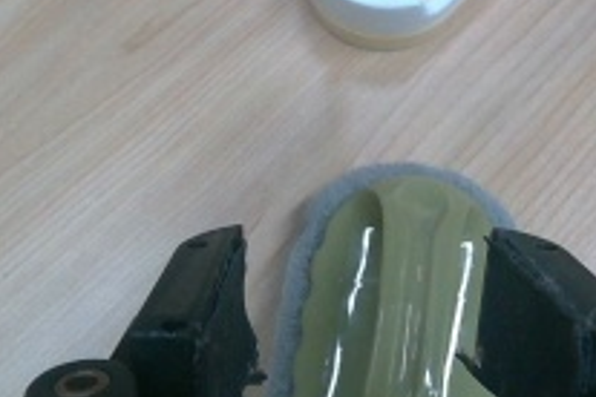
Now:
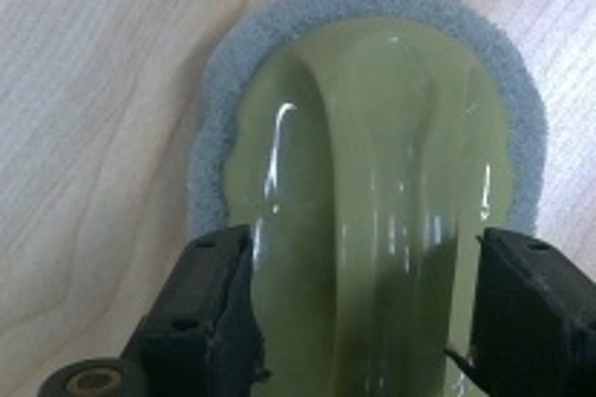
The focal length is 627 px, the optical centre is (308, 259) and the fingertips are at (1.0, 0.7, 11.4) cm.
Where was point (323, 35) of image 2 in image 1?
[386, 182]
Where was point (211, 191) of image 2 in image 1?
[302, 273]
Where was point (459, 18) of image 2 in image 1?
[469, 187]
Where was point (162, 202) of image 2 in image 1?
[265, 294]
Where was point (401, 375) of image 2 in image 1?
[412, 387]
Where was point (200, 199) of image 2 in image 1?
[293, 277]
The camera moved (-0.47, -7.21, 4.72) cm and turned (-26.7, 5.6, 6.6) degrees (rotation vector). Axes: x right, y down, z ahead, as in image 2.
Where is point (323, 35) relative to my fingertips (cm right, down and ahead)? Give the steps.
Same point in image 1: (386, 182)
Lens distortion: small
Corrected for the turn = (386, 182) rotated by (26.7, -5.6, -6.6) degrees = (302, -164)
Disparity in y = -164 - 35 = -199 px
Pixels from centre = -164 - 259 = -423 px
Depth = (focal length · move down - pixels from centre · move ahead) / disparity = (627 · (-7.21) - (-423) · 4.72) / (-199) = (-4520.67 - (-1996.56)) / (-199) = -2524.11 / (-199) = 12.7 cm
Right of the camera = (x - centre x) · depth / focal length = (323 - 308) · 12.7 / 627 = 0.3 cm
Down from the camera = (y - centre y) · depth / focal length = (35 - 259) · 12.7 / 627 = -4.5 cm
From the fingertips = (right, down, depth) - fingertips = (0.3, -4.5, 12.7) - (1.0, 0.7, 11.4) = (-0.7, -5.2, 1.3) cm
Would the fingertips close on that exact spot? no
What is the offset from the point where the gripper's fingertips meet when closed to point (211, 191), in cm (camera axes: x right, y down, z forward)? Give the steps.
Same point in image 1: (302, 273)
Lens distortion: small
Corrected for the turn = (302, 273) rotated by (26.7, -5.6, -6.6) degrees = (219, -35)
Disparity in y = -35 - 191 = -226 px
Pixels from centre = -35 - 259 = -294 px
Depth = (focal length · move down - pixels from centre · move ahead) / disparity = (627 · (-7.21) - (-294) · 4.72) / (-226) = (-4520.67 - (-1387.68)) / (-226) = -3132.99 / (-226) = 13.9 cm
Right of the camera = (x - centre x) · depth / focal length = (211 - 308) · 13.9 / 627 = -2.2 cm
Down from the camera = (y - centre y) · depth / focal length = (191 - 259) · 13.9 / 627 = -1.5 cm
From the fingertips = (right, down, depth) - fingertips = (-2.2, -1.5, 13.9) - (1.0, 0.7, 11.4) = (-3.2, -2.2, 2.5) cm
Would the fingertips close on that exact spot? no
